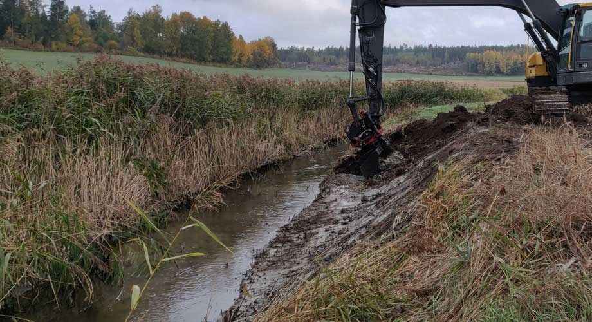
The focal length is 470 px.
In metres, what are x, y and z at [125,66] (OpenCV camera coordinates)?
(-2.78, -1.55, 7.70)

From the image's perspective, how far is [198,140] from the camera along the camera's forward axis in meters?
8.63

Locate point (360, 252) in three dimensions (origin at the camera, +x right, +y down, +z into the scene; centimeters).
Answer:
(54, 76, 397)

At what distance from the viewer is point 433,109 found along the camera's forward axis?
17547 mm

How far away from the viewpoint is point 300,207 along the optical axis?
813 cm

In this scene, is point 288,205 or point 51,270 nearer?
point 51,270

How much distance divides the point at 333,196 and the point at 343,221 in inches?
65.1

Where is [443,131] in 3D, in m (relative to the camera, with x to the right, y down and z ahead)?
(3.05, -0.60, 9.77)

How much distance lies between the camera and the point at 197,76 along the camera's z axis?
9320 millimetres

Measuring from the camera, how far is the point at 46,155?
19.3ft

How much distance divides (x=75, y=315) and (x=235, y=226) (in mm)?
3000

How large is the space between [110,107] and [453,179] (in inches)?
206

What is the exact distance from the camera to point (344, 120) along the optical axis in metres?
16.1

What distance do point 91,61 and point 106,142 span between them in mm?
1481

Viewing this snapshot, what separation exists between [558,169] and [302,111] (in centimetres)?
1028

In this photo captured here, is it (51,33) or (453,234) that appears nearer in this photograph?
(453,234)

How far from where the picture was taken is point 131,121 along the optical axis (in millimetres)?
7359

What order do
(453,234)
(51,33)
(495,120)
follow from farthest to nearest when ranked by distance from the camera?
(51,33), (495,120), (453,234)

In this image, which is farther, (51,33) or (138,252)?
(51,33)

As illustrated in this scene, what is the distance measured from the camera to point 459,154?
587cm

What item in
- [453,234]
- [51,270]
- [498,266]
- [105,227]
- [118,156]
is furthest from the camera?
[118,156]

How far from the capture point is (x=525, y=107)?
27.3 ft

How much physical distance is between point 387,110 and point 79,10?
34.4 m
